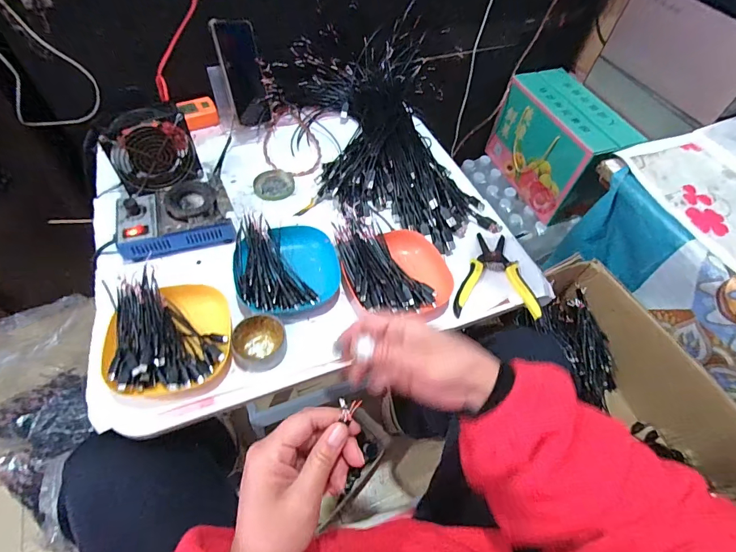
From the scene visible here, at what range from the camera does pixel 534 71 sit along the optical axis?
0.984m

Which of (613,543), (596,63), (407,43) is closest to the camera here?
(613,543)

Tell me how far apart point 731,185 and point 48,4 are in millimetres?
1128

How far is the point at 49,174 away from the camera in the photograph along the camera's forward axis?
2.416ft

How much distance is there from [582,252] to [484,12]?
0.546m

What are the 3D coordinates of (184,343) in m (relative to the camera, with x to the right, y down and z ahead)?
(-0.219, 0.081, 0.460)

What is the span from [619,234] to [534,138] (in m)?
0.393

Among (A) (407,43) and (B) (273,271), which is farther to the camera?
(A) (407,43)

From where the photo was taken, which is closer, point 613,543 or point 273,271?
point 613,543

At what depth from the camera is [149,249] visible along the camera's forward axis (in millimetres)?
524

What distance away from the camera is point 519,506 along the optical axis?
0.341m

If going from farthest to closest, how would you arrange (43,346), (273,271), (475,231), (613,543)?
(43,346), (475,231), (273,271), (613,543)

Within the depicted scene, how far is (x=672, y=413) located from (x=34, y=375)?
1.307 m

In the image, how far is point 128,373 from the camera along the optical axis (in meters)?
0.425

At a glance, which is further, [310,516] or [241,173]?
[241,173]

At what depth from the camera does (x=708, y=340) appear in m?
0.636

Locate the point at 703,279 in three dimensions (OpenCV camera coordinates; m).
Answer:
(0.525, 0.005, 0.613)

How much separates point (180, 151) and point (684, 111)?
980 mm

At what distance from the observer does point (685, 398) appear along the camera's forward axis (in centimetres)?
67.7

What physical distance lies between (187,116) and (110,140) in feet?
0.654

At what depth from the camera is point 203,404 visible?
44.0 centimetres

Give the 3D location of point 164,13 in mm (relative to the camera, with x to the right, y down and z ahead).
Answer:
(-322, -413, 608)

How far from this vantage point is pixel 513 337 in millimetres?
551
